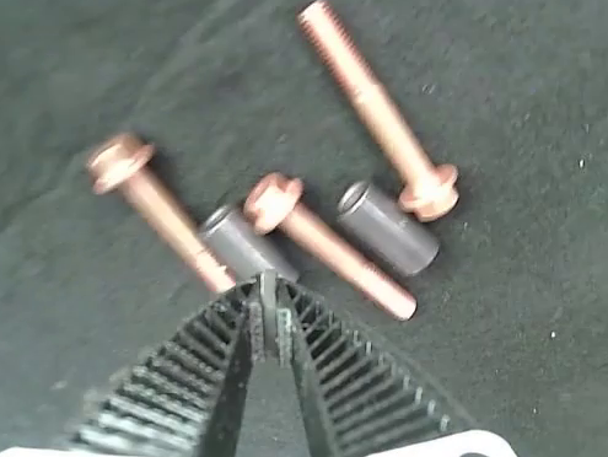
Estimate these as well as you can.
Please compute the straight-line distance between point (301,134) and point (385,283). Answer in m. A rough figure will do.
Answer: Around 0.06 metres.
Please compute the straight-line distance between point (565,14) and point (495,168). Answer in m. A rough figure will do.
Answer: Around 0.04 metres.
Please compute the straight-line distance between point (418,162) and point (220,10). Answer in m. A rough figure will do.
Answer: Around 0.07 metres.
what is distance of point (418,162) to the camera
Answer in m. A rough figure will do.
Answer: It's about 0.16 metres away.
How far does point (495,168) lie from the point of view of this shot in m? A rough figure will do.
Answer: It's roughly 0.16 metres from the lens.
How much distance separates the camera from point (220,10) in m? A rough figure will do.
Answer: Somewhere near 0.14 metres.
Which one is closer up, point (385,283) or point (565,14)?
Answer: The nearer one is point (565,14).
